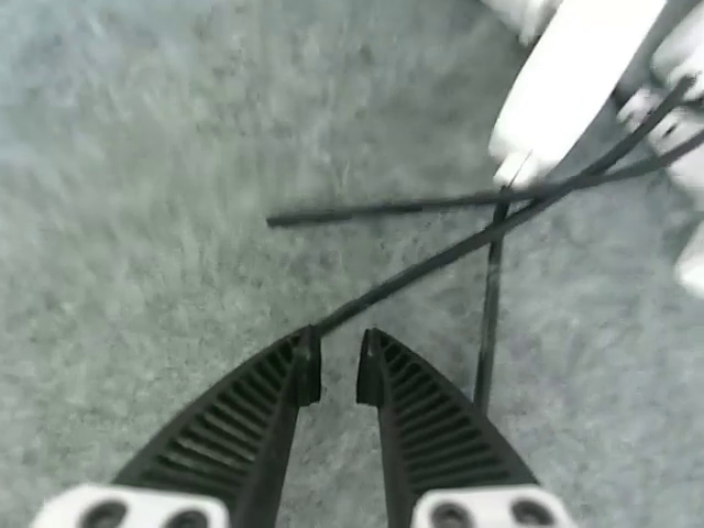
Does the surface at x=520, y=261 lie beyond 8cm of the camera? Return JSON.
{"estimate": true}
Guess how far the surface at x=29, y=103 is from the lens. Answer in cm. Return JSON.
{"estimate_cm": 13.7}
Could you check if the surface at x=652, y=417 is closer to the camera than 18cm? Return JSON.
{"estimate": true}
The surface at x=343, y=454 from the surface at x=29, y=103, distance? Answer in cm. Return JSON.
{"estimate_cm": 12.9}
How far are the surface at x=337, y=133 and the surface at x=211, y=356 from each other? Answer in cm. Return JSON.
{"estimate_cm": 7.2}
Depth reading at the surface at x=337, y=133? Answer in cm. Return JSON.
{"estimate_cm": 14.5}
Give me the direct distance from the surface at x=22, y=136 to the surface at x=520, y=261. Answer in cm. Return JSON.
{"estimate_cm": 14.3}
